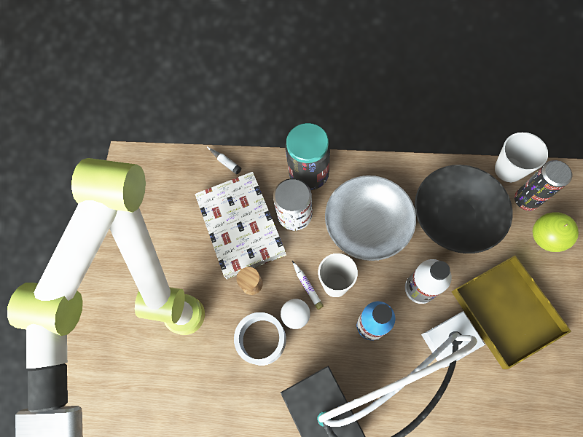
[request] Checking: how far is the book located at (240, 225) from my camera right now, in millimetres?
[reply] Approximately 935 mm
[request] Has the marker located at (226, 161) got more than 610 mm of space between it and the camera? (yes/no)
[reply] Yes
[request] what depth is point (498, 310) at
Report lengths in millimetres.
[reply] Approximately 872 mm
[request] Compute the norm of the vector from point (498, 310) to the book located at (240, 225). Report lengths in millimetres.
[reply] Approximately 536 mm
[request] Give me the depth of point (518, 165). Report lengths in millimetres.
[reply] Approximately 970 mm
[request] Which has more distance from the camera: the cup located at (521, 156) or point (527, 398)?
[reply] The cup located at (521, 156)
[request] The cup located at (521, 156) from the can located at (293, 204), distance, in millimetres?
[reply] Approximately 507 mm
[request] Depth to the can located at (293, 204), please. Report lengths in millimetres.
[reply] Approximately 857 mm
